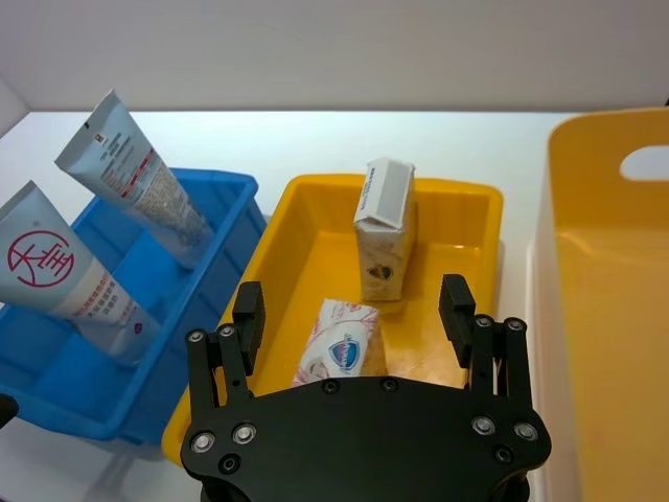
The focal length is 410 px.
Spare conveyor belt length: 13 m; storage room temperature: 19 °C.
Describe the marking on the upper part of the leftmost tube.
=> A red circular emblem
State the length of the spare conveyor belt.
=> 13 m
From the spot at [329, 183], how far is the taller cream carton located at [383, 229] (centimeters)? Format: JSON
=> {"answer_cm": 11.0}
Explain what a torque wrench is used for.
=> A torque wrench is used to tighten bolts or nuts to a specific torque.
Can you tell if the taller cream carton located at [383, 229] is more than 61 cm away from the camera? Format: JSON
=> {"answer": false}
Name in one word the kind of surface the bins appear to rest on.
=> Table
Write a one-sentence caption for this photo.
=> A black two-fingered gripper hovers over a yellow bin holding two small packages, beside a blue bin of tubes.
